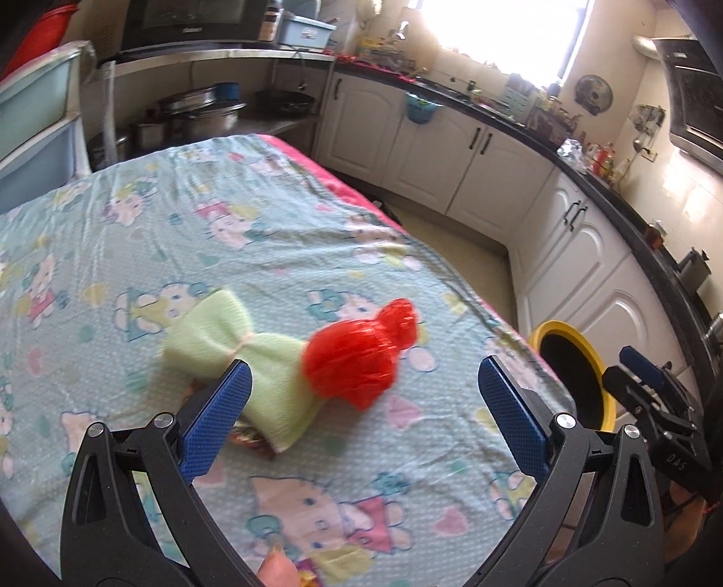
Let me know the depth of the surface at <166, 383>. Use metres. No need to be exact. The estimated depth of the surface at <166, 383> from the camera is 0.18 m.
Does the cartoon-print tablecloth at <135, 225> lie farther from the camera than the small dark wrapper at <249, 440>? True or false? true
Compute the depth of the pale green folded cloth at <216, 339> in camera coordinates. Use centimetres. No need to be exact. The distance from the camera to the pale green folded cloth at <216, 339> is 18 cm.
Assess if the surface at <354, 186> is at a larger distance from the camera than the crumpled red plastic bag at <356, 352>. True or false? true
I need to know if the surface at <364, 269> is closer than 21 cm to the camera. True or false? false
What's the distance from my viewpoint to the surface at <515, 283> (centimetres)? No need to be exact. The depth of the surface at <515, 283> is 121 cm.
